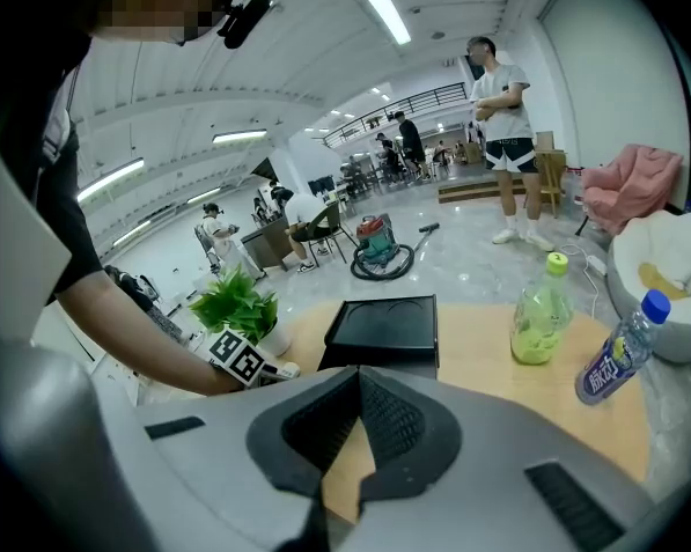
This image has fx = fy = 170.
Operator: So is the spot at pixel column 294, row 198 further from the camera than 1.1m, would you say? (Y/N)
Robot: Y
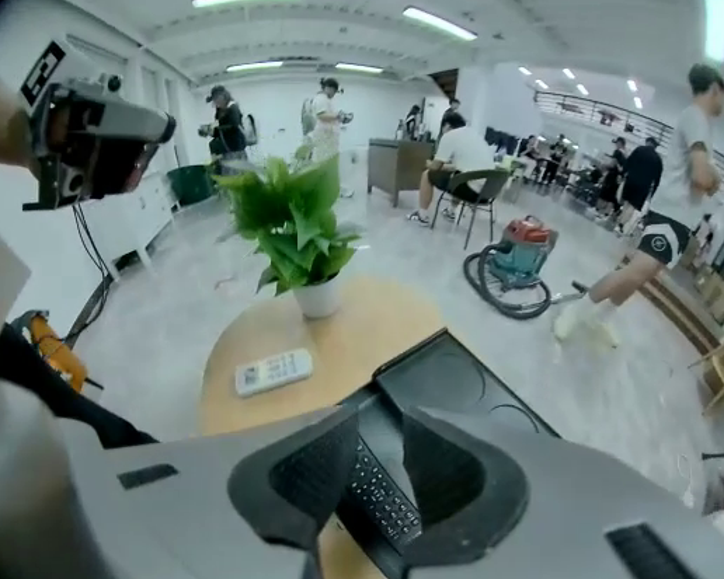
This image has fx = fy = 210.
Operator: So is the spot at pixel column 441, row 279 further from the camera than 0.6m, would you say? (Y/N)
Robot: Y
